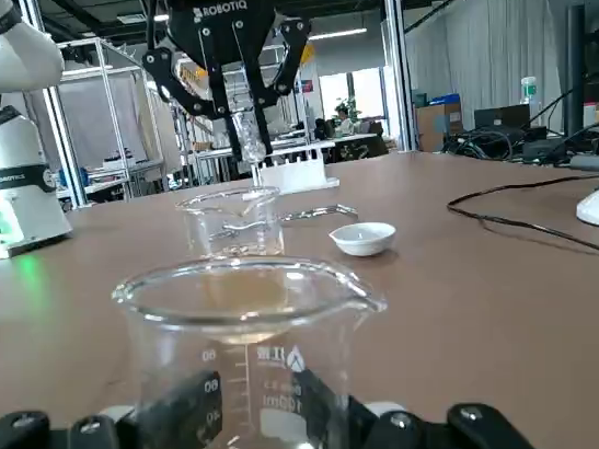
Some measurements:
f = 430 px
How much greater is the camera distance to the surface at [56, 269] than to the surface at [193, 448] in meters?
The extra depth of the surface at [56, 269] over the surface at [193, 448] is 0.482 m.
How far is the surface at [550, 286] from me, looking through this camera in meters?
The camera sees the surface at [550, 286] at a depth of 0.319 m.
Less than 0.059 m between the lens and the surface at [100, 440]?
Nope.
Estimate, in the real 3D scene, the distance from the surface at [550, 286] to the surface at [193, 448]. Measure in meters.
Measured in 3D, the distance from the surface at [550, 286] to the surface at [193, 448] is 0.300 m.
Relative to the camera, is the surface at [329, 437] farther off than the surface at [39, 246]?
Nope.
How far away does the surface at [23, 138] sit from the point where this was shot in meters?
In this image, the depth of the surface at [23, 138] is roughly 0.745 m.
